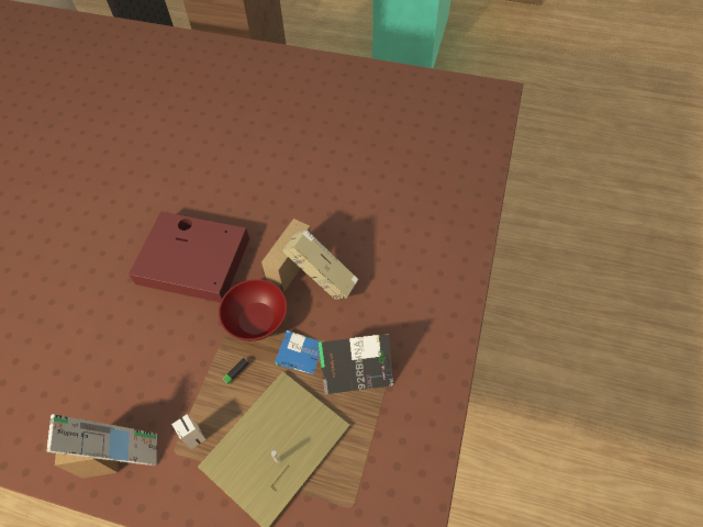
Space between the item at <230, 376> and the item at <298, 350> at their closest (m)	0.046 m
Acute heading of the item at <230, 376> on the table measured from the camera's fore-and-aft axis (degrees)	43 deg
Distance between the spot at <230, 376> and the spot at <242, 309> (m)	0.131 m
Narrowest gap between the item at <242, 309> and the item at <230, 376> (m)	0.030 m
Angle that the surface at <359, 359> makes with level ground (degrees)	52 deg
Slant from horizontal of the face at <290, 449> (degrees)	0 deg
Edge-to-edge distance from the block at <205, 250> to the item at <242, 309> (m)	0.013 m
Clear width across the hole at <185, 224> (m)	0.028 m
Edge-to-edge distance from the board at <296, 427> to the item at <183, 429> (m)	0.023 m
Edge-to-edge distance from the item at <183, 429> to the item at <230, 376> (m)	0.080 m
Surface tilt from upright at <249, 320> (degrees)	90 deg
